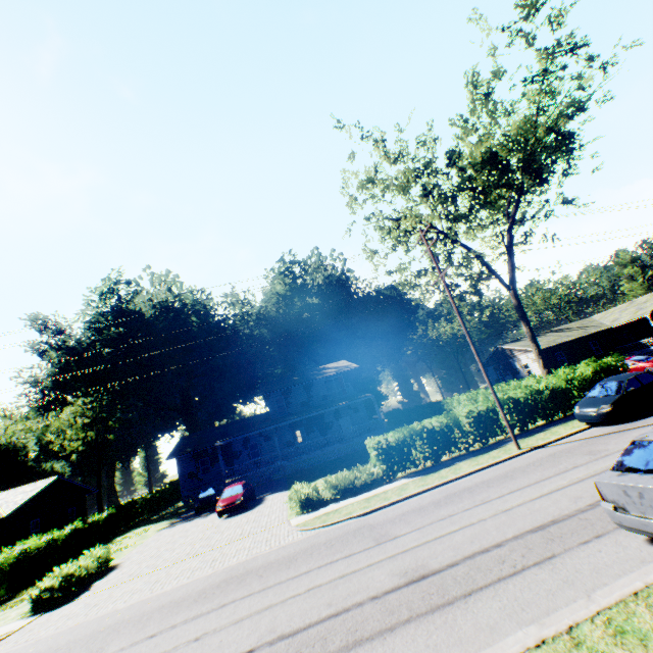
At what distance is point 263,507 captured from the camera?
20.8 m

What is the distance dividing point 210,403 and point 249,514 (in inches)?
1282

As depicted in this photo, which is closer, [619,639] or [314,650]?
[619,639]

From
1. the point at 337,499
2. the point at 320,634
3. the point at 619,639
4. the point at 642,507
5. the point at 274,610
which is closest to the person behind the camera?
the point at 619,639

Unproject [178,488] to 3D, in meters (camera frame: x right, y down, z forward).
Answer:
(-23.09, 25.15, 50.78)

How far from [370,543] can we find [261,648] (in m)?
4.25

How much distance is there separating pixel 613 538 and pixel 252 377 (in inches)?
1851

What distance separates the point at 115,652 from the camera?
8000 mm

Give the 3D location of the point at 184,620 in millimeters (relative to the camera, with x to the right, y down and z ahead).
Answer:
(-3709, 7670, 8508)

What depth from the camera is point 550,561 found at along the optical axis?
6.17 meters

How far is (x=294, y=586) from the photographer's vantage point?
848cm

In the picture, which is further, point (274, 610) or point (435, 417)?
point (435, 417)

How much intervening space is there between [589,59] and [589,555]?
24.5 m

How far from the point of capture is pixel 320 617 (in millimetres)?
6715

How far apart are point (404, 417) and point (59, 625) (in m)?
49.9

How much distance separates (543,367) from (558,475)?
44.4 ft

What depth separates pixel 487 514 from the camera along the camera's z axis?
9.09 meters

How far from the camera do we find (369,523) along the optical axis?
11453mm

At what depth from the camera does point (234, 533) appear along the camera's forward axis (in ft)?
54.1

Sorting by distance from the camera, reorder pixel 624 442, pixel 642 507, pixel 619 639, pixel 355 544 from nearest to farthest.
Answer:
pixel 619 639 → pixel 642 507 → pixel 355 544 → pixel 624 442

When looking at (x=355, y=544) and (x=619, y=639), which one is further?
(x=355, y=544)

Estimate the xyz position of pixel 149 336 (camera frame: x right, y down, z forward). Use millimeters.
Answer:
(-23585, 1291, 43500)

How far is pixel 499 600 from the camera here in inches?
219
